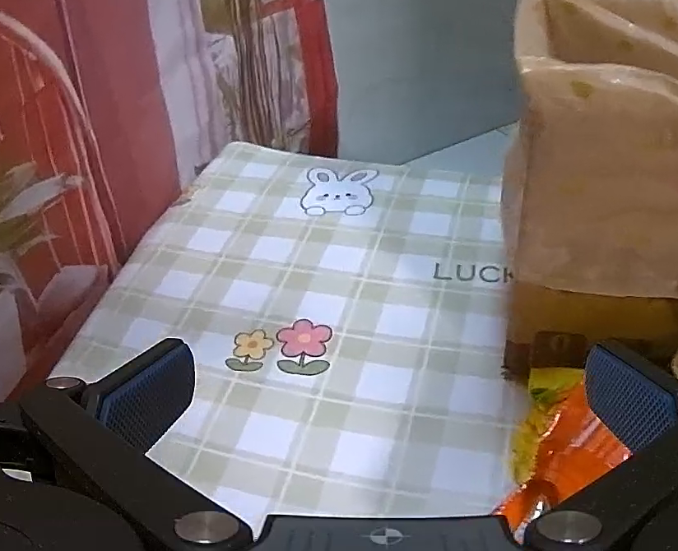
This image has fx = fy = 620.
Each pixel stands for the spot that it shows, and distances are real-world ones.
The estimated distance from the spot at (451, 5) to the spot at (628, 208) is 113.9 centimeters.
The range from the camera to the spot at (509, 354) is 39.6 centimeters.
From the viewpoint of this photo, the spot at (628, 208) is 29.2 centimeters away.
